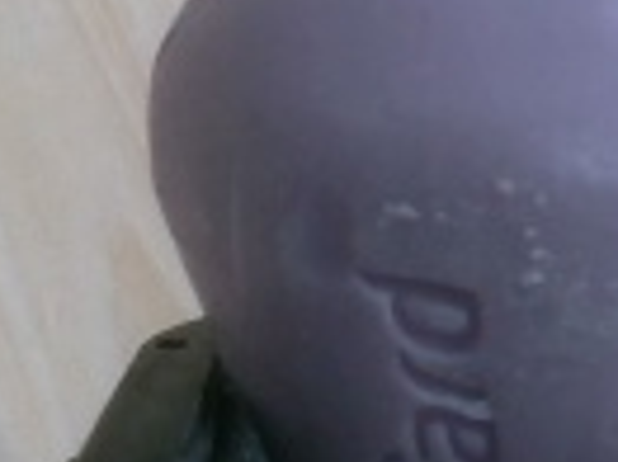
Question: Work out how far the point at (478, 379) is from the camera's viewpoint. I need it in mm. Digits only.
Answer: 76

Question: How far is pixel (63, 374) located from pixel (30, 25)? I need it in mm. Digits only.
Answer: 60

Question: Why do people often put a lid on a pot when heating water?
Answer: The lid keeps heat in, so the water boils sooner.

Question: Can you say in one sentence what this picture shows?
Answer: It's a blurry close-up of a smooth, dull purple-grey object with raised or pressed lettering, on or above a pale, wood-like surface.

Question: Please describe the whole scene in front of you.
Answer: A rounded purple-grey object fills most of the view, with moulded letters running down it and some small pale specks on its surface. A dark greenish-grey part, probably a gripper finger, is at the lower left against it. Behind them is a pale beige surface with a faint wood-like grain.

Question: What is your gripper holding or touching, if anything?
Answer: Seemingly the purple-grey object with lettering

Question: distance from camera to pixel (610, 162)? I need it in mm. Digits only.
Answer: 71

